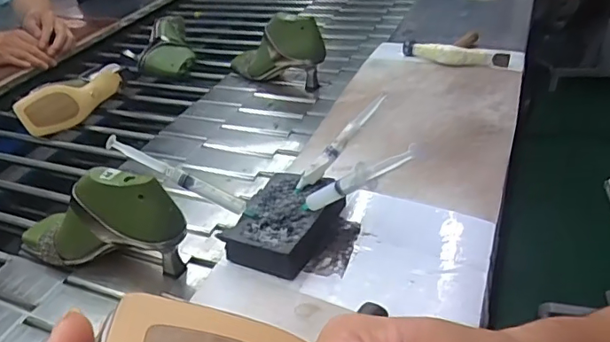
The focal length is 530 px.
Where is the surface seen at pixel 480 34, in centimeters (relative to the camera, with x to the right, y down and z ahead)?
(32.1, -25.0, 101.3)

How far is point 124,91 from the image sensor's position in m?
1.059

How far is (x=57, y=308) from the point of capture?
569 millimetres

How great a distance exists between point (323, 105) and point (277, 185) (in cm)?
38.9

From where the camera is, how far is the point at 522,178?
1799 mm

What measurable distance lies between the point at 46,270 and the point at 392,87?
1.853 feet

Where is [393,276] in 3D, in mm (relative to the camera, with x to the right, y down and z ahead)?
(82, 100, 503)

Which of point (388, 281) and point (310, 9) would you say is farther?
point (310, 9)

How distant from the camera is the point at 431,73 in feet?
2.887

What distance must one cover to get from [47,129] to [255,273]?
0.588m

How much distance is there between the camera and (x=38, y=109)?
2.916 ft

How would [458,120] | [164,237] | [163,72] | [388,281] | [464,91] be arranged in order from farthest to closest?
[163,72]
[464,91]
[458,120]
[164,237]
[388,281]

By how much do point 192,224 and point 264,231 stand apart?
181mm

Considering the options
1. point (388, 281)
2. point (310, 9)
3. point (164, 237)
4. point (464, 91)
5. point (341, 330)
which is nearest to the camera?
point (341, 330)

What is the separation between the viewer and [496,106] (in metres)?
0.771

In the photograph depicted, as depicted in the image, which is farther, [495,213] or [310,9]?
[310,9]

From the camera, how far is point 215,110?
970mm

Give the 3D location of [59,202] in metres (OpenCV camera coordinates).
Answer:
(-0.358, 0.046, 0.747)

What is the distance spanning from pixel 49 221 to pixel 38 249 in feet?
0.124

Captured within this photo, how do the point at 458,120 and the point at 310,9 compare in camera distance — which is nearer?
the point at 458,120

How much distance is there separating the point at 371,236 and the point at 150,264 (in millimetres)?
272

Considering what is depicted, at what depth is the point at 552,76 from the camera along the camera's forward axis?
2.430 meters

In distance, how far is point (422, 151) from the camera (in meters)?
0.665
